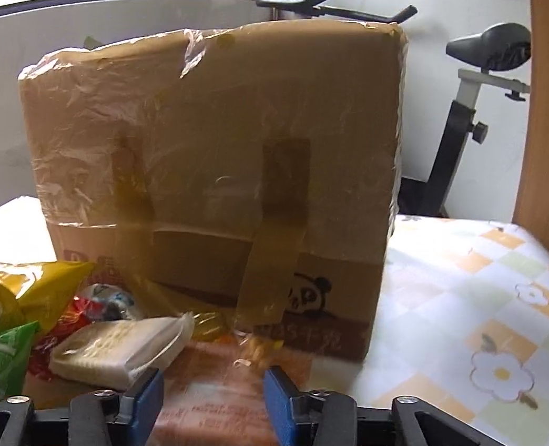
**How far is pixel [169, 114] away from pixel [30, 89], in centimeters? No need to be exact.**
14 cm

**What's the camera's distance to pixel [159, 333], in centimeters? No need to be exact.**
20 cm

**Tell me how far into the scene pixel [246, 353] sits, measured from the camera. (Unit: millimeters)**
203 mm

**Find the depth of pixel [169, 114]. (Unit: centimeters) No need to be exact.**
23 cm

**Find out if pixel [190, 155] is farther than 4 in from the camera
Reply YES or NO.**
YES

